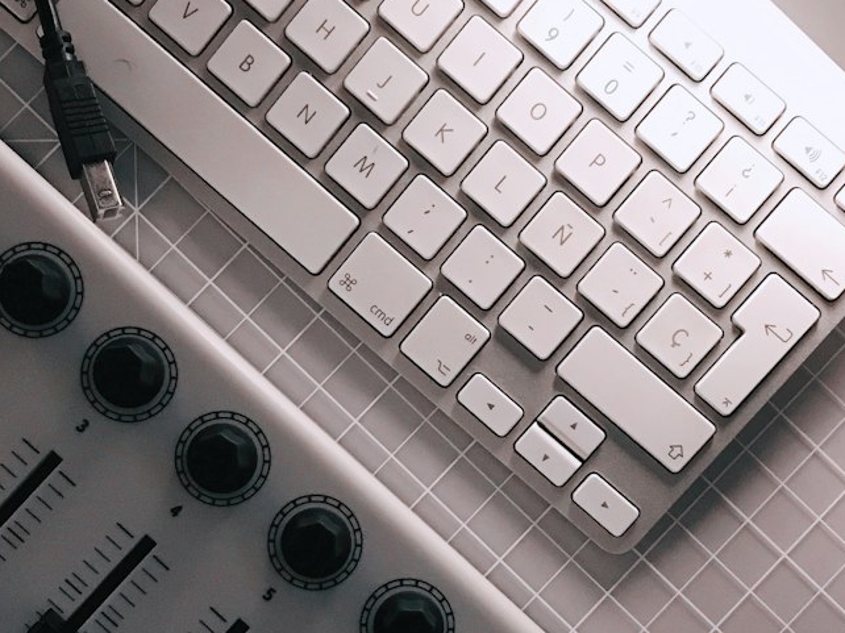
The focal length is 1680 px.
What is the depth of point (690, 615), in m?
0.438
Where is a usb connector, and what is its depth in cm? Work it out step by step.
Location: (83, 133)
Endpoints: (66, 38), (109, 220)
Span in the image = sqrt((109 - 66)**2 + (220 - 38)**2) = 187 px
Physical span ~ 4.5 cm
Distance = focal length * physical span / span in the image = 1680 * 4.5 / 187 = 40.4 cm
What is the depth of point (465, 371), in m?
0.417
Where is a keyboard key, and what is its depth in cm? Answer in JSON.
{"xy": [208, 133], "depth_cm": 41.5}
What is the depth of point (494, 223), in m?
0.416
